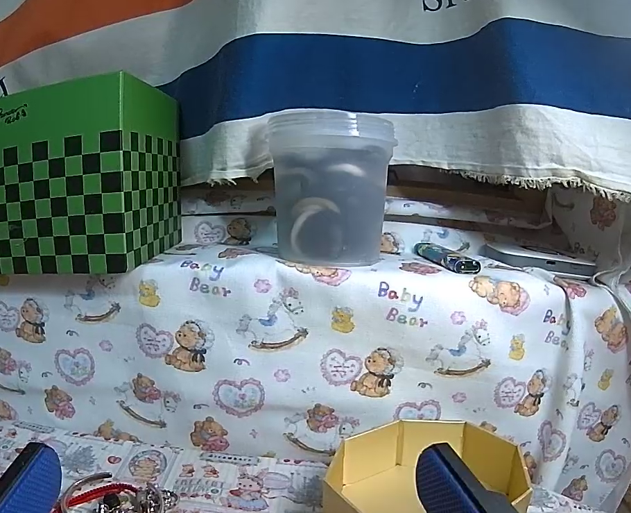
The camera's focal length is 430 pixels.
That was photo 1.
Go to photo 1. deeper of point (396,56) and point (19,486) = point (396,56)
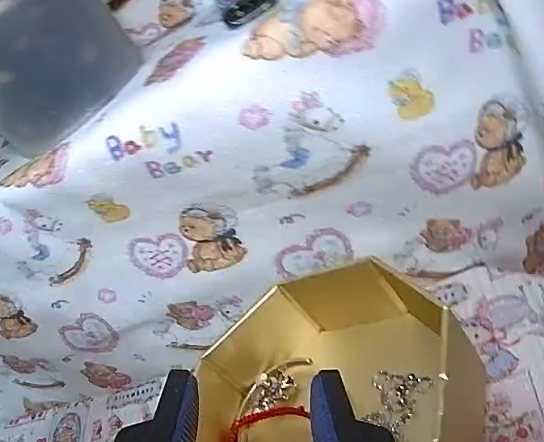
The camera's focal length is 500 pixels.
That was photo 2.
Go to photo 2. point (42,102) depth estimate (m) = 0.193
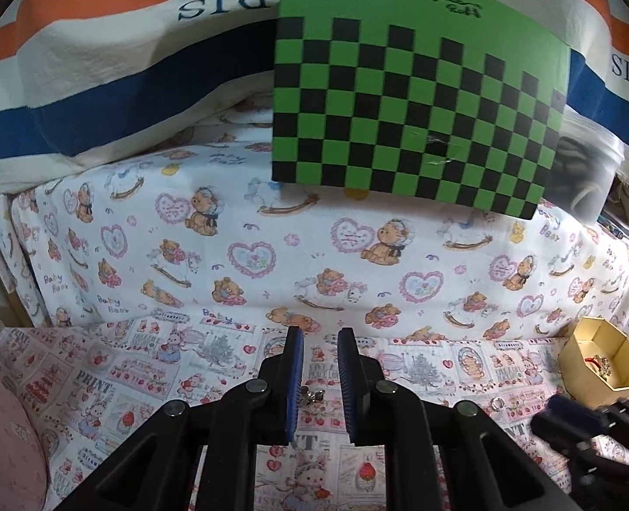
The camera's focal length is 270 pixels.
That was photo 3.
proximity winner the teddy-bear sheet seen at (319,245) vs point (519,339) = teddy-bear sheet seen at (319,245)
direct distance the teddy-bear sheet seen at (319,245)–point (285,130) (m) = 0.083
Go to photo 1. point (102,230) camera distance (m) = 0.245
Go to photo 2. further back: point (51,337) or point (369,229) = point (51,337)
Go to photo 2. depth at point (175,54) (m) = 0.196
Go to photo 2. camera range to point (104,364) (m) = 0.274
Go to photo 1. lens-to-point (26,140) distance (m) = 0.231
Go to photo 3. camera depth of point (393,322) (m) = 0.220
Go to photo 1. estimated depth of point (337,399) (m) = 0.287
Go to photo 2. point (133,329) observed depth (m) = 0.253
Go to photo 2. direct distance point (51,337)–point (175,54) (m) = 0.172
